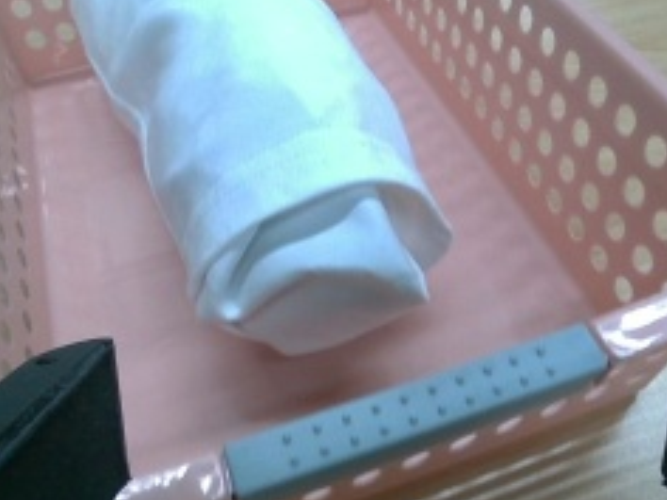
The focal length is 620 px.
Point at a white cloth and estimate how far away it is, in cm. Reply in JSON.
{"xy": [309, 230], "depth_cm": 17.2}
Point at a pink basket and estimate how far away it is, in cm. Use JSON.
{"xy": [634, 233], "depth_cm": 19.6}
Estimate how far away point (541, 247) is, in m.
0.24
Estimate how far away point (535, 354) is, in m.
0.13
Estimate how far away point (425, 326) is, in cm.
23.2
